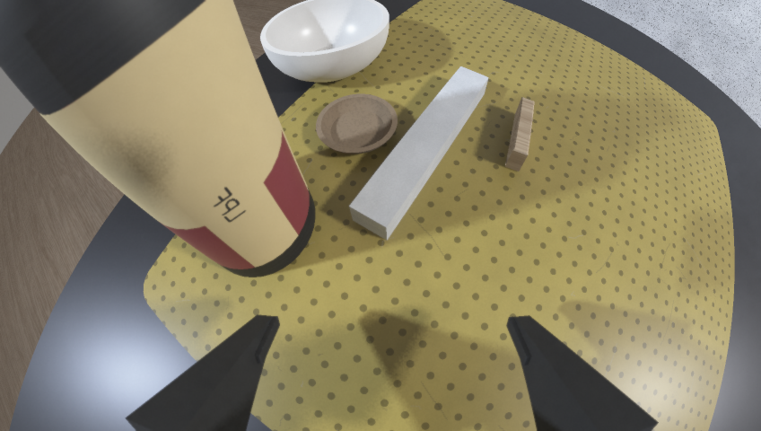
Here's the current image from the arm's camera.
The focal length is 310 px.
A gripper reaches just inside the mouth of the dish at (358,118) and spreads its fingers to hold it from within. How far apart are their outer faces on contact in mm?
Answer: around 44 mm
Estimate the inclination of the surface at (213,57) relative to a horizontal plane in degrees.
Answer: around 90°
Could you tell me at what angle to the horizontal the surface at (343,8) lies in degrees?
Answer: around 81°
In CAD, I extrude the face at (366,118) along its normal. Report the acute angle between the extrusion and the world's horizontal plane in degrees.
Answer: around 90°
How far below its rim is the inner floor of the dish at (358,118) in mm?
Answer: around 8 mm
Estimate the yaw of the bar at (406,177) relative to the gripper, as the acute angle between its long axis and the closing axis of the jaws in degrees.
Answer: around 58°
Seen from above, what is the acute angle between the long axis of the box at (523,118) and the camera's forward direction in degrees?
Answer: around 27°
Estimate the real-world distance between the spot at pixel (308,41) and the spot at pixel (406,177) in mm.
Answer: around 166 mm
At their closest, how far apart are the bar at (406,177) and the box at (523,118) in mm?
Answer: around 27 mm
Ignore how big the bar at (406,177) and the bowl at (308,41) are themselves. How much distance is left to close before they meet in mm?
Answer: around 52 mm
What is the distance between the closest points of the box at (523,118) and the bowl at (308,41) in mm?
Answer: around 102 mm
